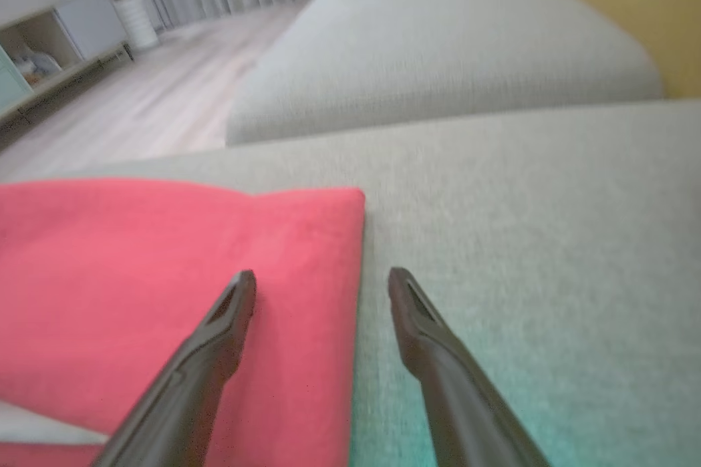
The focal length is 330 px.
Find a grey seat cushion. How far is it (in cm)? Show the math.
Pixel: (395, 53)
Edge pixels: (255, 68), (618, 28)
Apparent size = √((618 - 255)² + (68 - 28)²) = 365 px
True size ≈ 46.4 cm
Distance from the camera = focal length · true size / apparent size = 330 · 46.4 / 365 = 42.0 cm
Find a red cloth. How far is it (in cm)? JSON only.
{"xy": [95, 262], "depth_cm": 13.0}
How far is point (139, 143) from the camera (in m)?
1.317
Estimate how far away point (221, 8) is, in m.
3.011
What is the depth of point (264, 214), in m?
0.143
